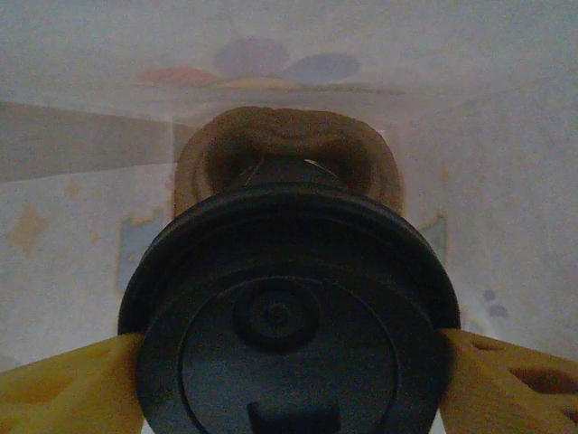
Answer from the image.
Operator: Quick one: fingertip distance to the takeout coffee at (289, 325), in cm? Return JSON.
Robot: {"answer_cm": 1.9}
